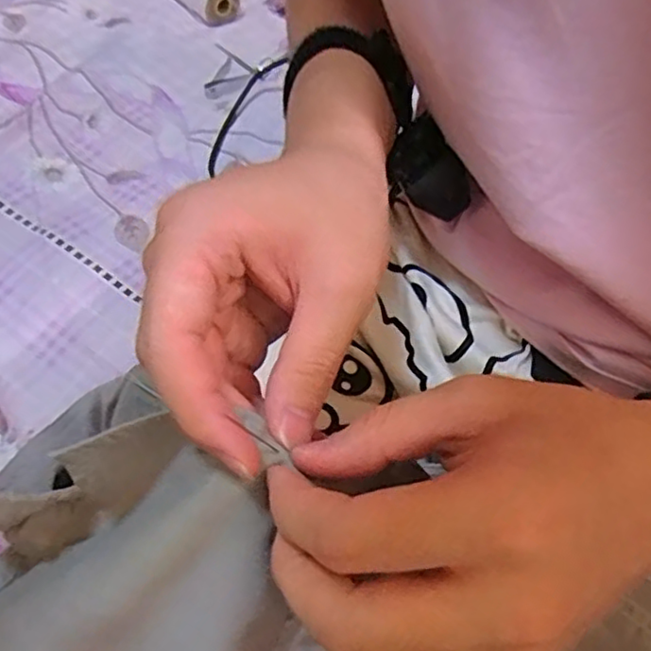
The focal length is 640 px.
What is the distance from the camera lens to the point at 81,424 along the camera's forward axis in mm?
383

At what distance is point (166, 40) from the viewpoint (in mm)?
764

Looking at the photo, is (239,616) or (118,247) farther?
(118,247)

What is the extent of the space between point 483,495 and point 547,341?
22.0 centimetres

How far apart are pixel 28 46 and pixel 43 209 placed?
0.808 feet

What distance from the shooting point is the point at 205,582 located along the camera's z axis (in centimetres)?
20.0

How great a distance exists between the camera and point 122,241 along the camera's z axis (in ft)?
1.907

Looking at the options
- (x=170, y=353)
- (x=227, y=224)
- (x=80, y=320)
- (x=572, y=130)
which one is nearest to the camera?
(x=170, y=353)

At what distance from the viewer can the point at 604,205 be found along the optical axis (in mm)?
284

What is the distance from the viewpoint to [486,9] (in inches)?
10.07

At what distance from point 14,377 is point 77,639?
13.20 inches

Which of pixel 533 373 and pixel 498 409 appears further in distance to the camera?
pixel 533 373

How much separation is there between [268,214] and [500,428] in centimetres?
9.9

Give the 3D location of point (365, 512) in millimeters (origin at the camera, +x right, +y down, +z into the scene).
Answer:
(10, 47, 155)

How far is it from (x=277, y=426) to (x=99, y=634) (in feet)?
0.307

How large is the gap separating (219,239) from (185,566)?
0.102m

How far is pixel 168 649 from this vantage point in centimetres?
20.6

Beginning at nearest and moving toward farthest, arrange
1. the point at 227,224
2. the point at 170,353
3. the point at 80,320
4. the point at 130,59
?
the point at 170,353 < the point at 227,224 < the point at 80,320 < the point at 130,59

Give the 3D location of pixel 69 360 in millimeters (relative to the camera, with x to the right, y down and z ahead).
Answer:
(-195, 30, 510)

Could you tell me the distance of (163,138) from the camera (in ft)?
2.199

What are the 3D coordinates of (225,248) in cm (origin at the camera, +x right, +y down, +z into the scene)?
(-2.9, -2.1, 19.7)

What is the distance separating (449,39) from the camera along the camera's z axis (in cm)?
27.3

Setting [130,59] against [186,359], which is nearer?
[186,359]
